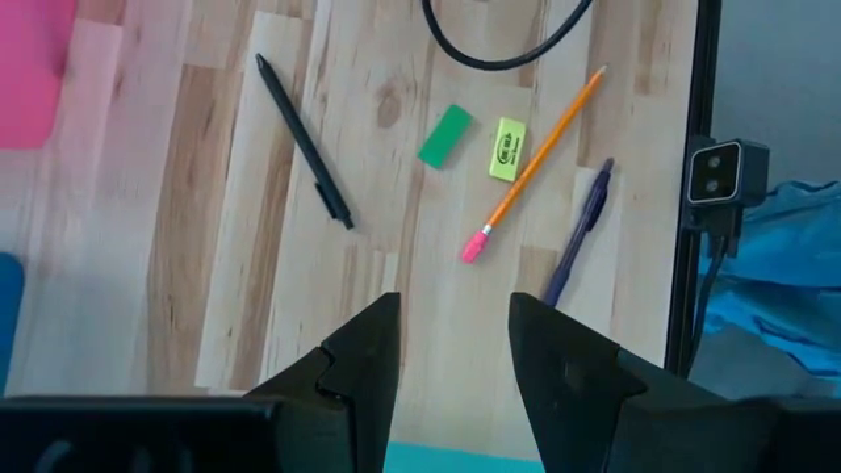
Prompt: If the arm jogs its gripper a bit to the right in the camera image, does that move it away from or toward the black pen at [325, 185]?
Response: away from

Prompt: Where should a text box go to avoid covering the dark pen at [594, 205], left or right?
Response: left

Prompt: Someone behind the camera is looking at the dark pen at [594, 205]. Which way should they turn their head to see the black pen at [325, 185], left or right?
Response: left

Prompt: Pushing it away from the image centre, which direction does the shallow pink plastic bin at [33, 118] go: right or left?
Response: left

